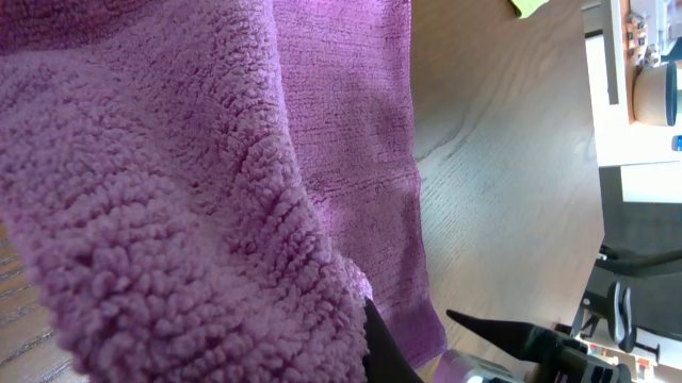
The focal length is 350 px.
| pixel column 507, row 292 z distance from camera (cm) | 41.9 |
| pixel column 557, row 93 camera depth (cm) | 53.5 |
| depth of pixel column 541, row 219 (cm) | 49.6 |
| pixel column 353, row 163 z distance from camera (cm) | 22.4 |
